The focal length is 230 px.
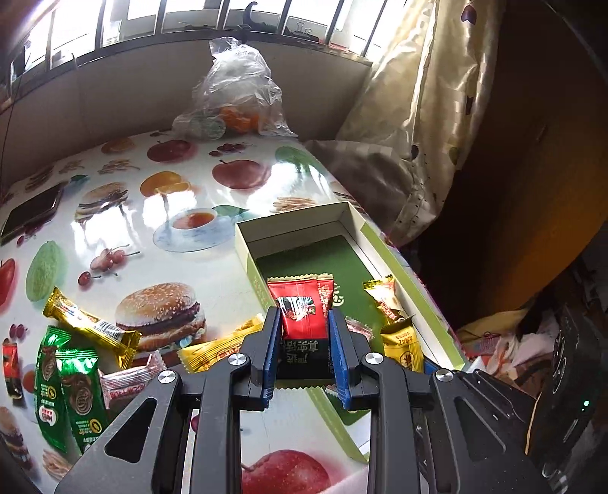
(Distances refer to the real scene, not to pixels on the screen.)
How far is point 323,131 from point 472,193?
559 millimetres

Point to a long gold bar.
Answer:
(88, 326)

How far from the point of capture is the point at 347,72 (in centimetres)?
50.5

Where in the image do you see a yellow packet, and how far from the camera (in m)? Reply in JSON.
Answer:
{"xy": [216, 348], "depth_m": 0.163}

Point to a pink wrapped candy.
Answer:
(128, 379)

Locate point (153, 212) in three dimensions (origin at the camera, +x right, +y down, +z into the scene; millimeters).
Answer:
(-188, -53, 249)

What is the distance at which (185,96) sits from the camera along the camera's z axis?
1.241 ft

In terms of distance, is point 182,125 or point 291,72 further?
point 291,72

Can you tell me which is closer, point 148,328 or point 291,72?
point 148,328

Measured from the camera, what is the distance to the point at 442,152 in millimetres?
489

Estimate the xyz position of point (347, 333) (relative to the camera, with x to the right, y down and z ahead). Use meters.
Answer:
(0.019, 0.034, 0.096)

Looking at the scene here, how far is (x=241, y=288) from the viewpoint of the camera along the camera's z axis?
8.76 inches

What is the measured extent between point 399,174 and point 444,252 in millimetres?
440

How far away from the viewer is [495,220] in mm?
616

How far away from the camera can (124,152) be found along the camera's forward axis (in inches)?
12.23

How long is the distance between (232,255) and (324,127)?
561 mm

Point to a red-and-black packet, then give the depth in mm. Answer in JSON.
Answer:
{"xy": [302, 322], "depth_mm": 116}

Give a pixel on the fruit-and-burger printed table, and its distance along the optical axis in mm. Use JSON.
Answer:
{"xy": [212, 262], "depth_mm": 231}

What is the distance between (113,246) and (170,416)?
0.245m

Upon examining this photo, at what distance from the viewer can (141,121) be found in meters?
0.359

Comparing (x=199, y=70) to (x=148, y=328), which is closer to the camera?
(x=148, y=328)

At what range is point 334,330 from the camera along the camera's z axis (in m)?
0.099
